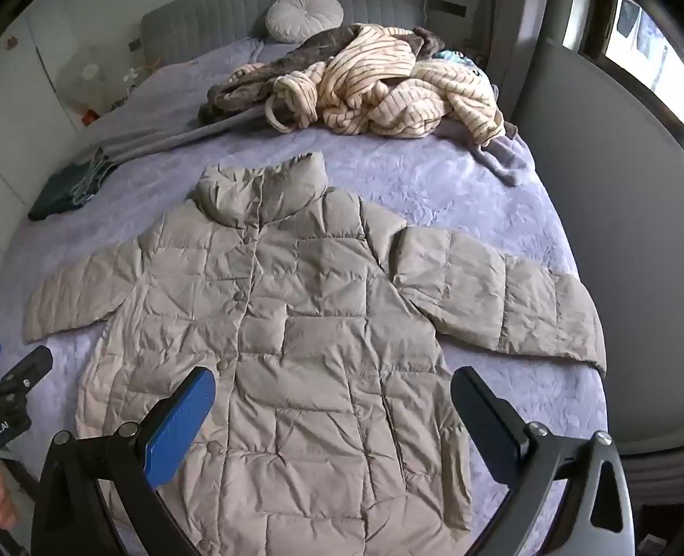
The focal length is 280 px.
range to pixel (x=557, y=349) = 30.6 cm.
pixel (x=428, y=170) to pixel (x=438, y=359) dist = 37.0 cm.
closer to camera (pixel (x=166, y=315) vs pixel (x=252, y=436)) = Pixel (x=252, y=436).
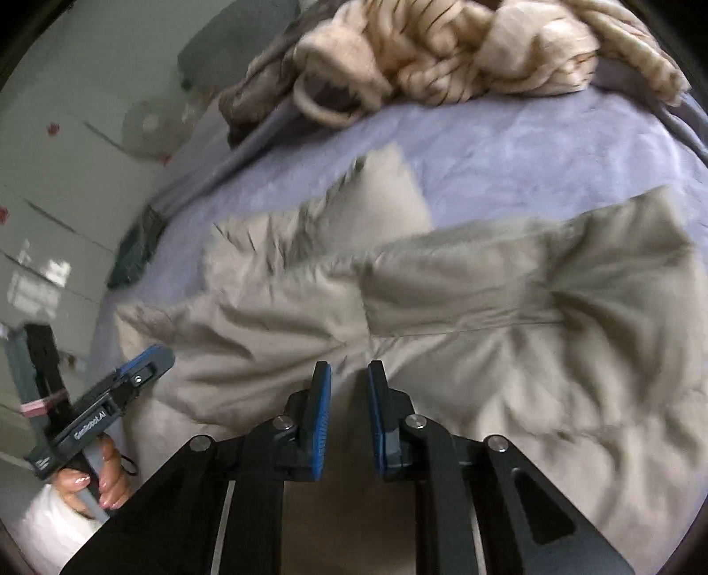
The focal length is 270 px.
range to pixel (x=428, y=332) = 13.8 cm.
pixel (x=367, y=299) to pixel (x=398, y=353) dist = 3.3 cm.
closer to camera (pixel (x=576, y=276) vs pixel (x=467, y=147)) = Pixel (x=576, y=276).
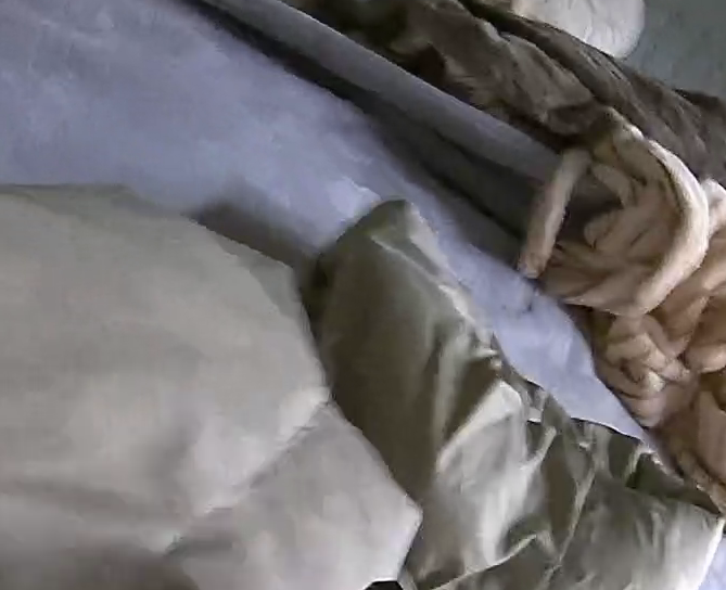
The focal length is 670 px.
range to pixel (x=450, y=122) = 47.7 cm.
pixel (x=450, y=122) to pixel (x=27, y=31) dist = 29.0 cm.
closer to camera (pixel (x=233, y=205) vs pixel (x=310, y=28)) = Pixel (x=233, y=205).
